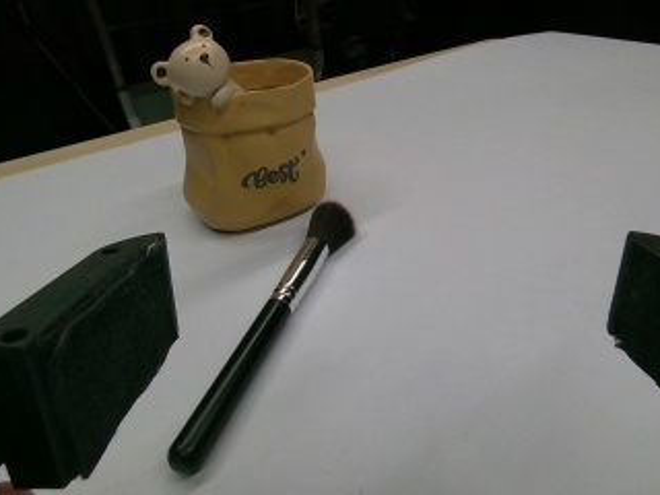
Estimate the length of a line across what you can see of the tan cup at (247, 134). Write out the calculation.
True size ≈ 10.0 cm
Opposite edges: (238, 62), (260, 226)
Apparent size = √((260 − 238)² + (226 − 62)²) = 165 px
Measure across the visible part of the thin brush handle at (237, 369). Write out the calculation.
True size ≈ 7.3 cm
Opposite edges: (177, 471), (279, 301)
Apparent size = √((279 − 177)² + (471 − 301)²) = 198 px
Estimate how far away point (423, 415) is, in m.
0.151
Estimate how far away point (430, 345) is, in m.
0.176
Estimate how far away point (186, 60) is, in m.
0.198
